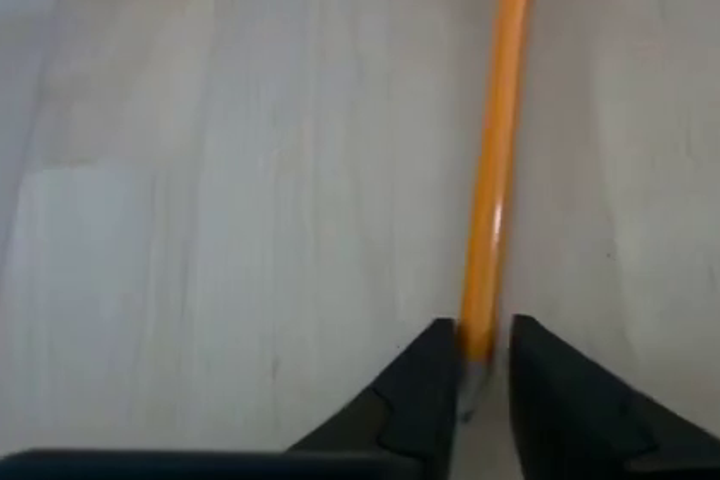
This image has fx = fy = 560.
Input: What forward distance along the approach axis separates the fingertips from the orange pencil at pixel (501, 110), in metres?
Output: 0.019 m.
